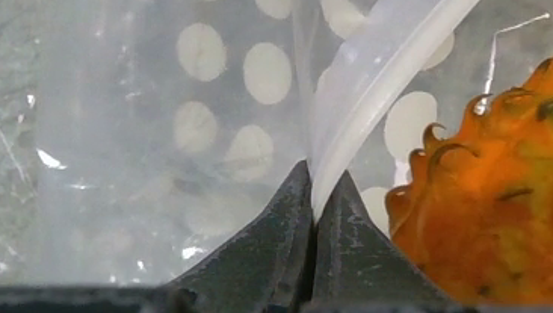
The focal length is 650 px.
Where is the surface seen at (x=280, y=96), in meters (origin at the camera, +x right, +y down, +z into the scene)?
(0.003, -0.034, 0.362)

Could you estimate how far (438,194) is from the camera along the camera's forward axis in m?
0.148

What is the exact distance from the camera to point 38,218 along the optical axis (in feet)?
1.321

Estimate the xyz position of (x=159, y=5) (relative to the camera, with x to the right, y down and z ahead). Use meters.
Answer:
(-0.063, -0.083, 0.359)

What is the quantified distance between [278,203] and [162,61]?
0.265 metres

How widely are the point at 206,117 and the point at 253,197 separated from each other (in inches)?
2.13

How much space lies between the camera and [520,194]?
5.24 inches

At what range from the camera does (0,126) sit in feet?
1.267

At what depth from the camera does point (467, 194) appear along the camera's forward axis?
0.143 meters

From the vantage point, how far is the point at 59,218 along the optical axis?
401mm

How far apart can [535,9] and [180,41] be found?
7.69 inches

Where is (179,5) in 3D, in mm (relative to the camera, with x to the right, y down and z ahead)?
(-52, -83, 358)

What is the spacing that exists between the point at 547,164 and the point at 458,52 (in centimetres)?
22.9

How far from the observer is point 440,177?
149 mm

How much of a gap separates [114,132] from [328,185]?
0.275 meters

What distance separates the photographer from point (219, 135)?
1.229 ft

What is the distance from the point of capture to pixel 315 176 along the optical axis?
0.432 ft
